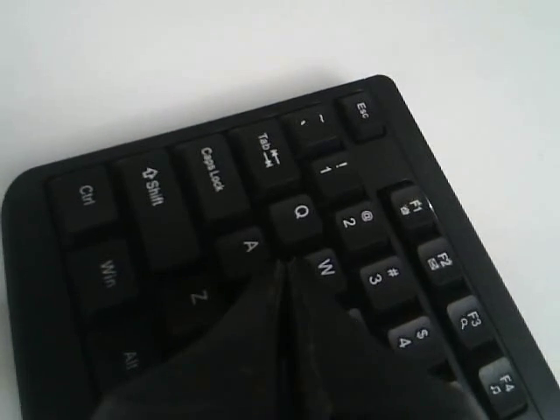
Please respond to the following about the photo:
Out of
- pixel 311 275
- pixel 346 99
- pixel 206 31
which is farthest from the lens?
pixel 206 31

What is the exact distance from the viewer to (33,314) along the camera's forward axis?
0.121 m

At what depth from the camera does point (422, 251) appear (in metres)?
0.137

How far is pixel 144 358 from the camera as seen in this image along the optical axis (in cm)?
11.6

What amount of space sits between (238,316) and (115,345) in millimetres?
52

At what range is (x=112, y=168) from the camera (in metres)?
0.135

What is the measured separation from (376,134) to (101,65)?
0.356 feet

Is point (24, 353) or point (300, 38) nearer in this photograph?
point (24, 353)

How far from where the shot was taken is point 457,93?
7.50 inches

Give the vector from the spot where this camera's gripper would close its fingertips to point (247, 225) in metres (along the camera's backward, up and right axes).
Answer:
(-0.013, 0.023, -0.012)

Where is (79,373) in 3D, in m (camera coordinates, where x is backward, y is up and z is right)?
(-0.116, -0.048, -0.053)

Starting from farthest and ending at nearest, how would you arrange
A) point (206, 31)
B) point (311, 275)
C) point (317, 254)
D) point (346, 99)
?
point (206, 31), point (346, 99), point (317, 254), point (311, 275)

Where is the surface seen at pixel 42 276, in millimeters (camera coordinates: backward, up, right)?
(-124, -24, -68)

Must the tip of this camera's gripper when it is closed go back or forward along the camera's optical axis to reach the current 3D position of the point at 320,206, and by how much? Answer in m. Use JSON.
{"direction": "forward", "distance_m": 0.018}

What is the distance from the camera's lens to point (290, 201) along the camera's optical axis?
13.7 centimetres

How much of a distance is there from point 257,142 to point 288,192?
2.0 cm

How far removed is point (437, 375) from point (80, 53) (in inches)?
6.61

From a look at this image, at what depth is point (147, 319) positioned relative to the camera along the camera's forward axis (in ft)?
0.394

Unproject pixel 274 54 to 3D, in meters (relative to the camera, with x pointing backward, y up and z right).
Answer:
(-0.183, 0.058, -0.002)

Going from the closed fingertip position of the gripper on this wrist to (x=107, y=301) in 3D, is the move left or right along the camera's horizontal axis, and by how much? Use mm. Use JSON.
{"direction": "left", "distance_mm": 49}

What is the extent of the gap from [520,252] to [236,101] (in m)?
0.124

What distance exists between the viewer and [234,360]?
6.6cm

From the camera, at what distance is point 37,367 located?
0.117 metres

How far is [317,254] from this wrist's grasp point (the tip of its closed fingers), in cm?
2.1

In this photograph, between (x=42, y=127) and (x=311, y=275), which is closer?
(x=311, y=275)

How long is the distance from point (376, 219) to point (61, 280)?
3.77 inches
